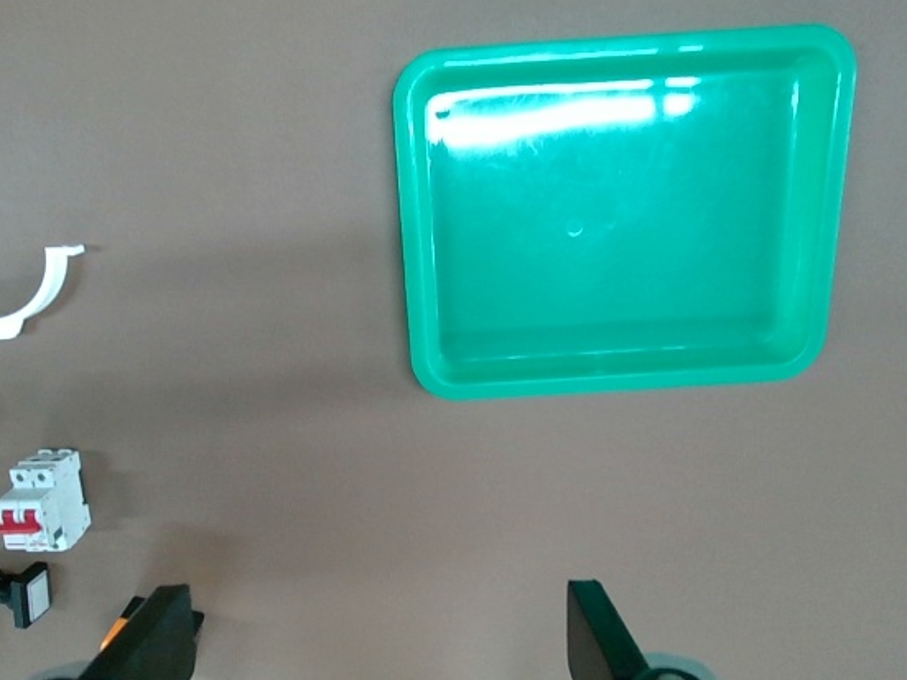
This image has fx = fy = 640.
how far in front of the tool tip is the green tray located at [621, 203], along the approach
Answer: 36 centimeters
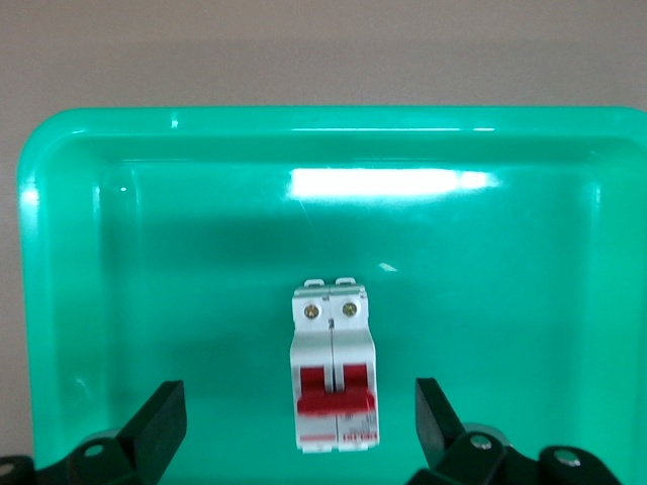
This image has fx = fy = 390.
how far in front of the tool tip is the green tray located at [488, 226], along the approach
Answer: 6 centimeters
